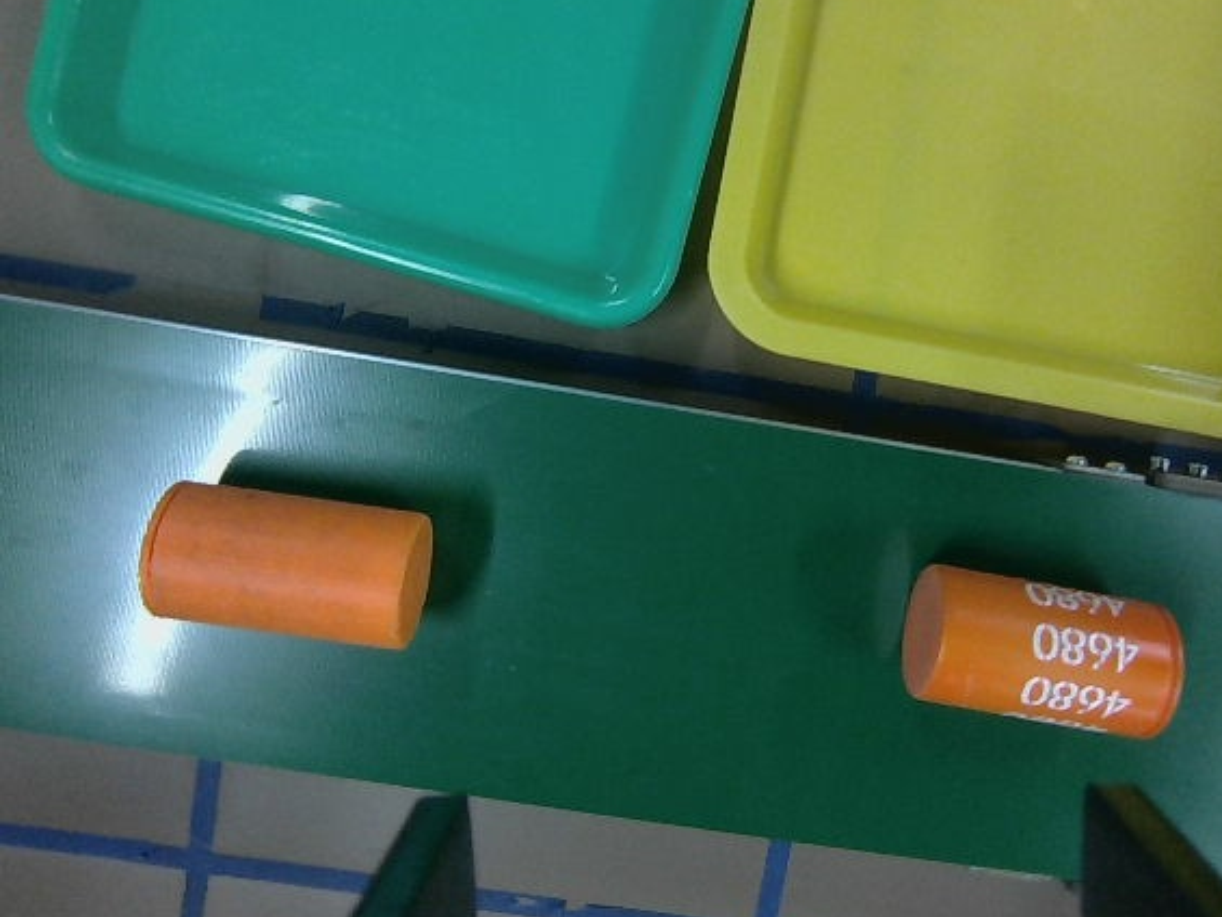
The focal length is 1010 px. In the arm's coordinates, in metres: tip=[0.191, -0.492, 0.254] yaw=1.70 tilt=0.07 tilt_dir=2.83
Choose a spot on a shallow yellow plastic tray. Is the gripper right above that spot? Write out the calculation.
Shallow yellow plastic tray: pixel (1054, 167)
Where the gripper would land: (717, 584)
Offset right in the picture ≈ 0.143 m
Offset up in the picture ≈ 0.157 m
Picture right, in the arm's axes = (cos(yaw), sin(yaw)) = (cos(1.70), sin(1.70)) = (-0.129, 0.992)
Picture up, in the arm's axes = (-sin(yaw), cos(yaw)) = (-0.992, -0.129)
Move = offset right × picture right + offset up × picture up = 0.143 × (-0.129, 0.992) + 0.157 × (-0.992, -0.129) = (-0.174, 0.122) m
New position = tip + move = (0.191, -0.492) + (-0.174, 0.122) = (0.017, -0.370) m
Length of the move = √((-0.174)² + 0.122²) = 0.213 m
Lined up (within 0.02 m)? 0.213 ≥ 0.02, so no
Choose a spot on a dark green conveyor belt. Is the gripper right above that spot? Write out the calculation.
Dark green conveyor belt: pixel (665, 617)
Where the gripper would land: (717, 584)
Offset right in the picture ≈ -0.019 m
Offset up in the picture ≈ -0.012 m
Picture right, in the arm's axes = (cos(yaw), sin(yaw)) = (cos(1.70), sin(1.70)) = (-0.129, 0.992)
Picture up, in the arm's axes = (-sin(yaw), cos(yaw)) = (-0.992, -0.129)
Move = offset right × picture right + offset up × picture up = -0.019 × (-0.129, 0.992) + (-0.012) × (-0.992, -0.129) = (0.014, -0.017) m
New position = tip + move = (0.191, -0.492) + (0.014, -0.017) = (0.205, -0.509) m
Length of the move = √(0.014² + (-0.017)²) = 0.022 m
Lined up (within 0.02 m)? 0.022 ≥ 0.02, so no
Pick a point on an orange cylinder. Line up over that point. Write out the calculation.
Orange cylinder: pixel (1006, 645)
Where the gripper would land: (717, 584)
Offset right in the picture ≈ 0.090 m
Offset up in the picture ≈ -0.015 m
Picture right, in the arm's axes = (cos(yaw), sin(yaw)) = (cos(1.70), sin(1.70)) = (-0.129, 0.992)
Picture up, in the arm's axes = (-sin(yaw), cos(yaw)) = (-0.992, -0.129)
Move = offset right × picture right + offset up × picture up = 0.090 × (-0.129, 0.992) + (-0.015) × (-0.992, -0.129) = (0.003, 0.091) m
New position = tip + move = (0.191, -0.492) + (0.003, 0.091) = (0.194, -0.401) m
Length of the move = √(0.003² + 0.091²) = 0.091 m
Already lined up (within 0.02 m)? 0.091 ≥ 0.02, so no
